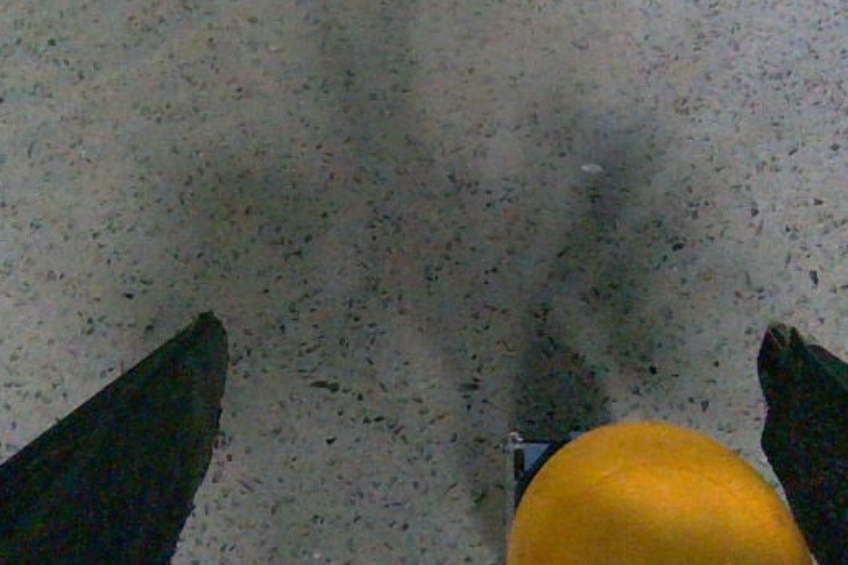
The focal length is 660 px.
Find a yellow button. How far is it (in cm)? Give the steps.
Location: (658, 509)
Edges: (515, 504), (788, 504)
Apparent span = 788 − 515 = 273 px
Physical span ≈ 3.0 cm
Depth = focal length × physical span / apparent span = 660 × 3.0 / 273 = 7.3 cm
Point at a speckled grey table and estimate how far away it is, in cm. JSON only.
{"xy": [398, 45], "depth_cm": 19.9}
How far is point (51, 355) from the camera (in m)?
0.158
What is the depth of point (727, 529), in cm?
7.0
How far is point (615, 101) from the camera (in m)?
0.184
